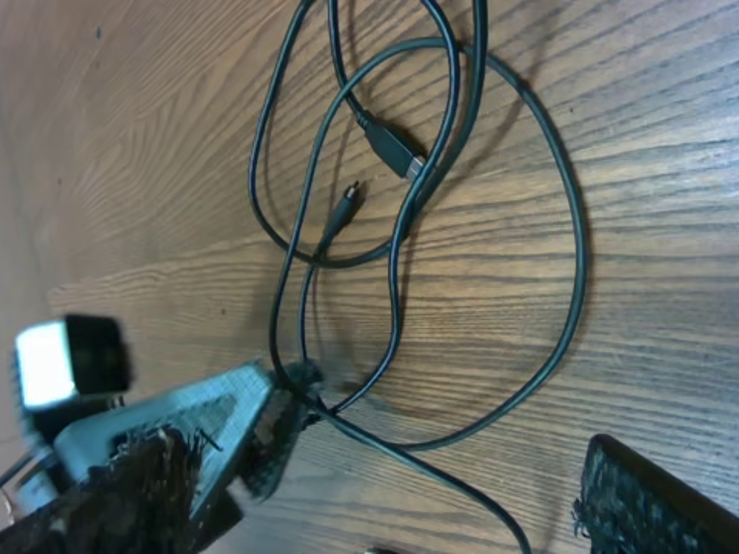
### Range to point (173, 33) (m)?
The depth is 0.38 m.

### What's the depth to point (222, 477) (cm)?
Point (222, 477) sits about 19 cm away.

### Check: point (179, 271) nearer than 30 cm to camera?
No

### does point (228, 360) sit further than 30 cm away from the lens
Yes

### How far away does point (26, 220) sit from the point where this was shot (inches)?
33 in.

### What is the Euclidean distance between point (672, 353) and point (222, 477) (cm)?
They're about 17 cm apart.

